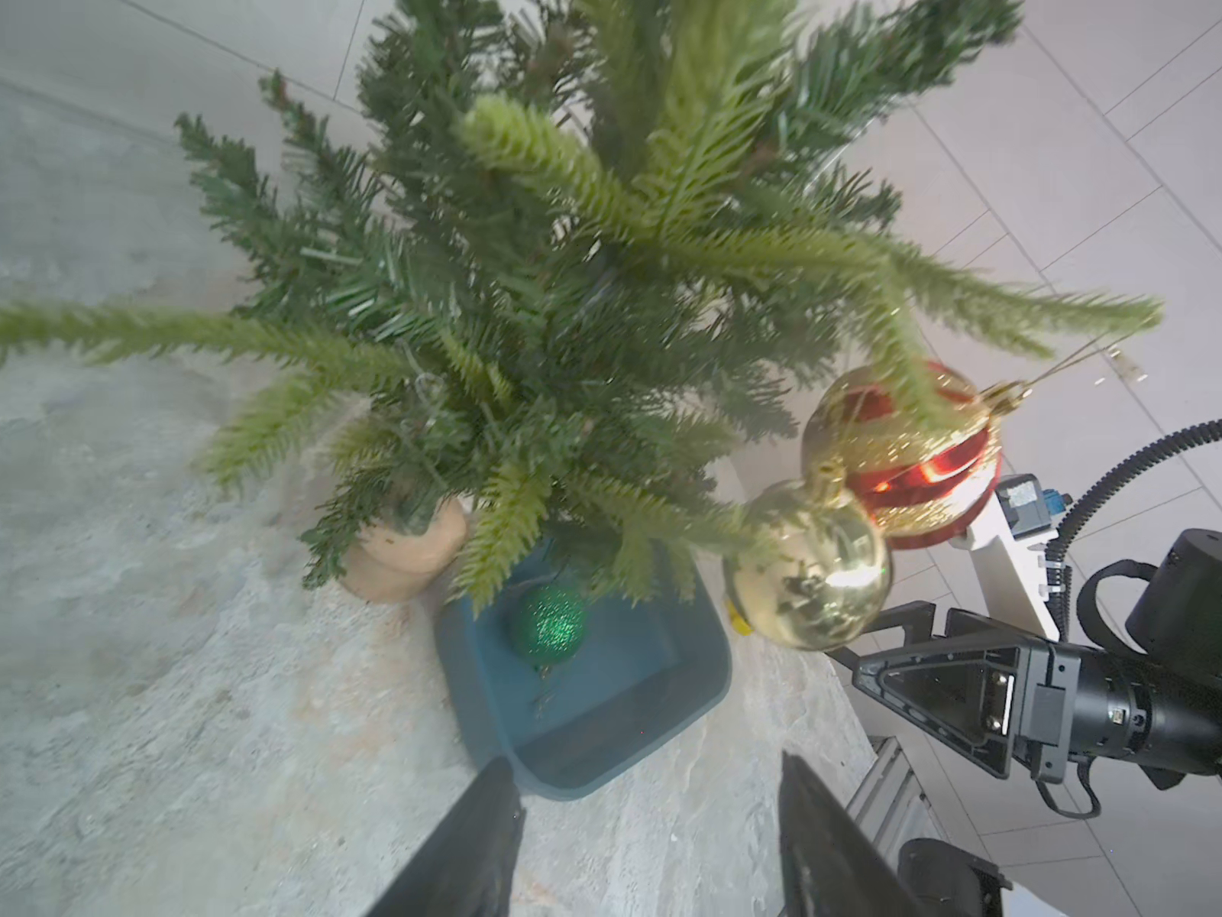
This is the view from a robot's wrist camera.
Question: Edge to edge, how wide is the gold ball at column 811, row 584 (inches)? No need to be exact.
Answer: 2

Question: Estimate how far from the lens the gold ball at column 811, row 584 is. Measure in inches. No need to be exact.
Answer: 6

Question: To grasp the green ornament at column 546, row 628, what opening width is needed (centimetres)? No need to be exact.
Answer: 5

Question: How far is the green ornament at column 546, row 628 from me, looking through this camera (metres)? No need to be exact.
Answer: 0.37

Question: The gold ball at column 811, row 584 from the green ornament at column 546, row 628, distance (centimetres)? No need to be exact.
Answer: 25

